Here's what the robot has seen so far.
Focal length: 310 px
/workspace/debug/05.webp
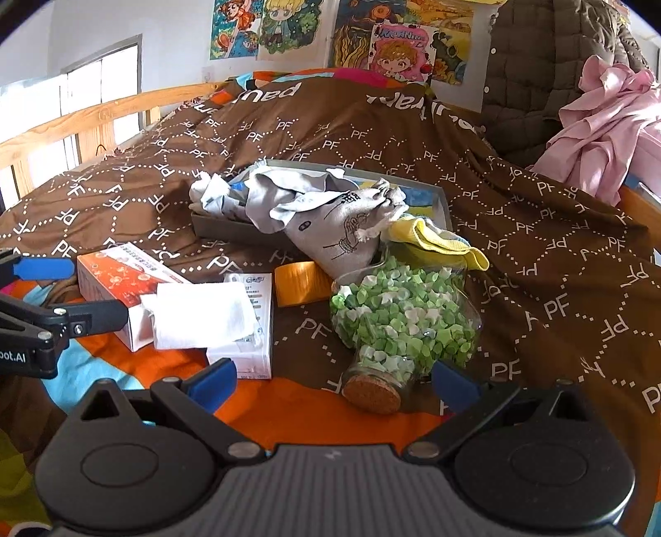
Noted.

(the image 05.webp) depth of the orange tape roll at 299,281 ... 29.6 centimetres
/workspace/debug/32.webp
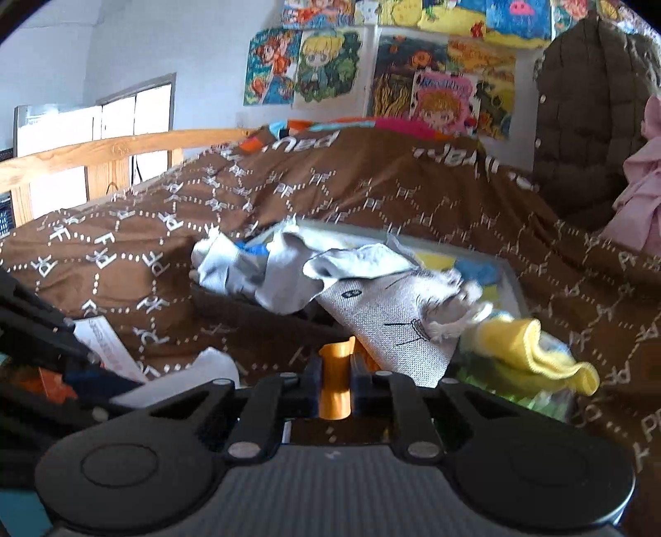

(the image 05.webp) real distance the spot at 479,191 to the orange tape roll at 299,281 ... 40.6 centimetres
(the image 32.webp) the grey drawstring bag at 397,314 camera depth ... 20.6 centimetres
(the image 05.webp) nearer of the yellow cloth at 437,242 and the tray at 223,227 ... the yellow cloth
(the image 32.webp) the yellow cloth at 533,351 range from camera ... 14.5 centimetres
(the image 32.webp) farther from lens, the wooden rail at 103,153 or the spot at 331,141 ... the spot at 331,141
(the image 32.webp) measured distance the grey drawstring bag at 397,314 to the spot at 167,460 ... 17.7 centimetres
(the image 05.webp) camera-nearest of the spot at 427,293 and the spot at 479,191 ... the spot at 427,293
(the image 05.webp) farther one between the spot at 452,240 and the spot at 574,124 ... the spot at 574,124
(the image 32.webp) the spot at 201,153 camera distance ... 72.2 centimetres
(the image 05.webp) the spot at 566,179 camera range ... 39.5 centimetres
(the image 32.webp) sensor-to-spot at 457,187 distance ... 54.5 centimetres
